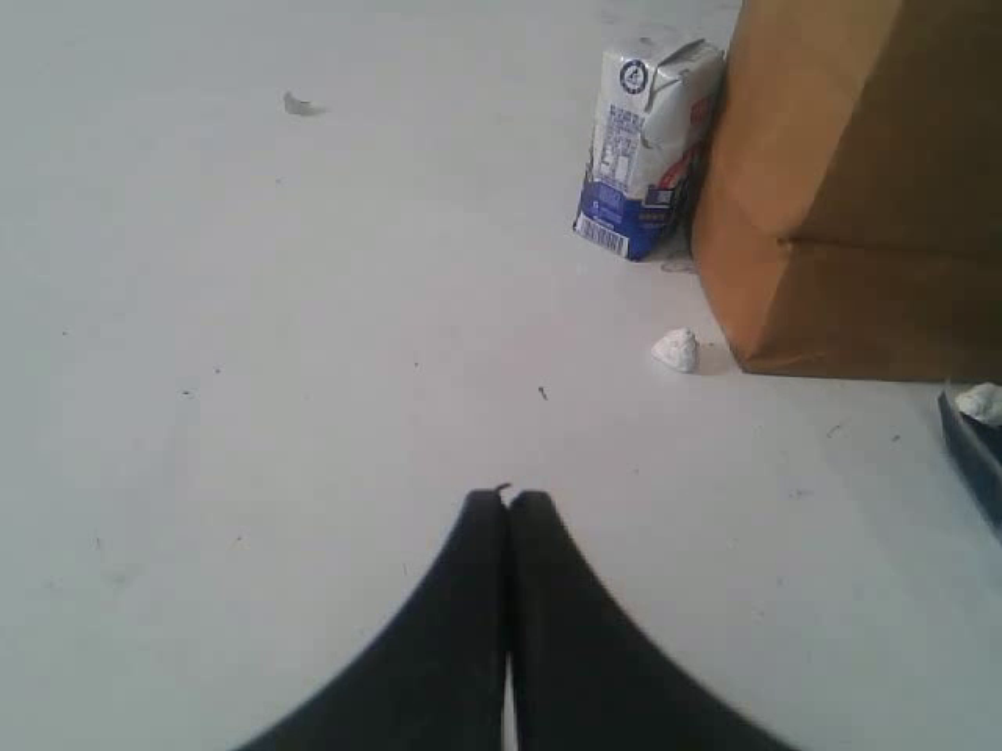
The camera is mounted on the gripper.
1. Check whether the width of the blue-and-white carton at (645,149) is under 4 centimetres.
no
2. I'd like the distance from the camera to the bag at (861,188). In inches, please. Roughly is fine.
11 inches
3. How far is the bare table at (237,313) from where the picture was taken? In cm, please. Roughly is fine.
35 centimetres
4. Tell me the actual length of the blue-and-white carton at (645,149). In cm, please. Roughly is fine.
11 centimetres
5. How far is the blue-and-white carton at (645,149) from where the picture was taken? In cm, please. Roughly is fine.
36 centimetres
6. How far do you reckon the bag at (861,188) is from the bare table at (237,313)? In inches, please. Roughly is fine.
10 inches
